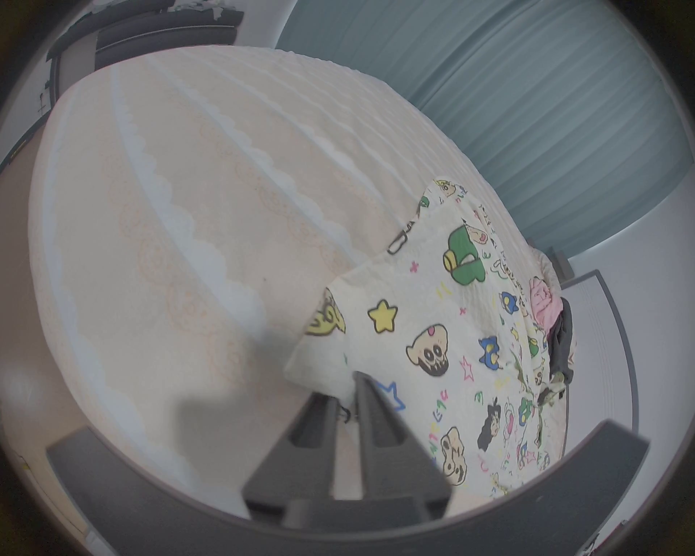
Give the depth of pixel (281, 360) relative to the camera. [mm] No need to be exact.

78 millimetres.

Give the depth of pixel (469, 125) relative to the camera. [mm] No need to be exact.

920 millimetres.

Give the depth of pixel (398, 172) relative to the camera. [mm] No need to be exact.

230 millimetres.

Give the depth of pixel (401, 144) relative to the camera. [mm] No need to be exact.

295 millimetres.

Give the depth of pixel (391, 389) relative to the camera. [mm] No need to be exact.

98 millimetres.

